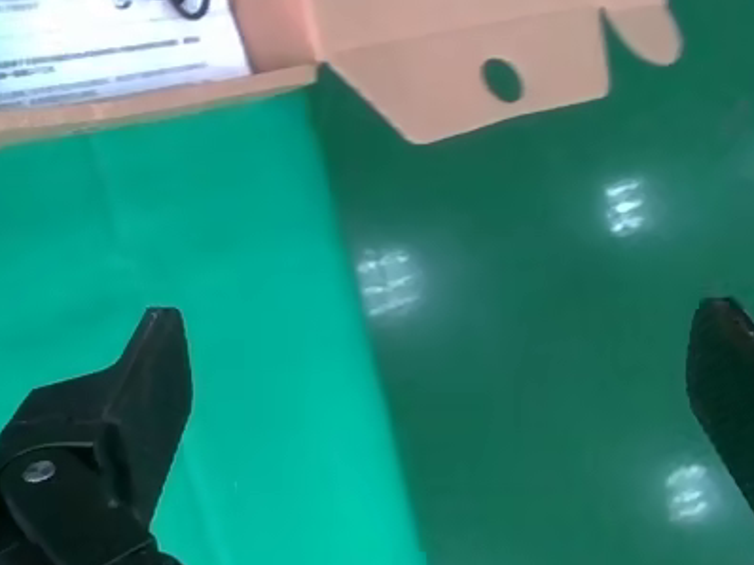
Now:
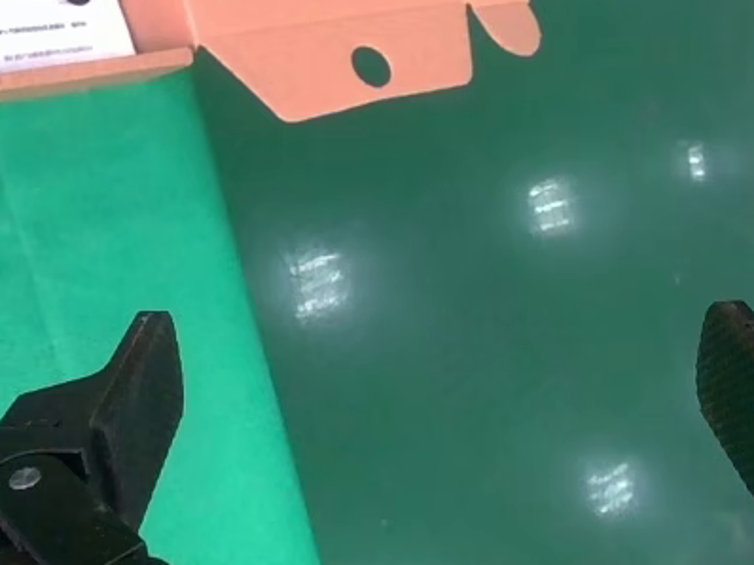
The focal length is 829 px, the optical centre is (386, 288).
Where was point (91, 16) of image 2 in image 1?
[205, 31]
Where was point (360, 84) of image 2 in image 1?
[492, 100]
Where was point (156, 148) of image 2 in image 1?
[268, 171]
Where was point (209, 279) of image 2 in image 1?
[321, 310]
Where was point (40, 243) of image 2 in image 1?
[151, 277]
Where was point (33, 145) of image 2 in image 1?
[144, 171]
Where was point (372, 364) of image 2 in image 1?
[484, 396]
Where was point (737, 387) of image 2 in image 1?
on the gripper
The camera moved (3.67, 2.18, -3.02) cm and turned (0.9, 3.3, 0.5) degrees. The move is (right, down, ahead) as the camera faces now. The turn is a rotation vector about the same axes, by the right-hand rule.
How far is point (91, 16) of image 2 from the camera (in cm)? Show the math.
In image 1: (205, 31)
Lens distortion: small
With the camera's turn undone = (205, 31) rotated by (-0.9, -3.3, -0.5) degrees = (153, 43)
Parallax in x = 153 − 91 = 62 px
Pixels from centre = 153 − 386 = -233 px
Depth = (focal length × move right − pixels from centre × move ahead) ÷ parallax = (829 × 3.67 − (-233) × (-3.02)) ÷ 62 = (3042.43 − 703.66) ÷ 62 = 2338.77 ÷ 62 = 37.7 cm
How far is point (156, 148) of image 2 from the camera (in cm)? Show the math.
In image 1: (268, 171)
Lens distortion: small
With the camera's turn undone = (268, 171) rotated by (-0.9, -3.3, -0.5) degrees = (218, 184)
Parallax in x = 218 − 156 = 62 px
Pixels from centre = 218 − 386 = -168 px
Depth = (focal length × move right − pixels from centre × move ahead) ÷ parallax = (829 × 3.67 − (-168) × (-3.02)) ÷ 62 = (3042.43 − 507.36) ÷ 62 = 2535.07 ÷ 62 = 40.9 cm
